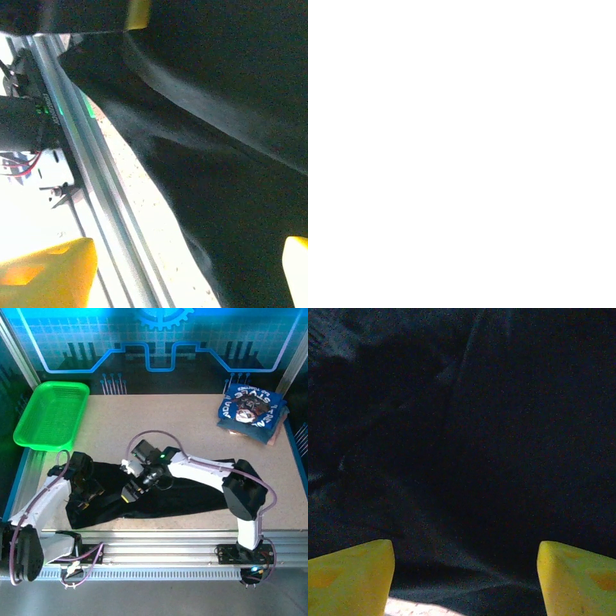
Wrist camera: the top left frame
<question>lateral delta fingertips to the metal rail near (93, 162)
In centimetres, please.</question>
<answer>The horizontal offset in the image from the tool tip to the metal rail near (93, 162) is 10.0 cm to the left.</answer>
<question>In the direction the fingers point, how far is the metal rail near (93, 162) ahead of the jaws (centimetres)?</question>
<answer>Depth-wise, along the approach, the metal rail near (93, 162) lies in front of the fingers by 16.7 cm.</answer>
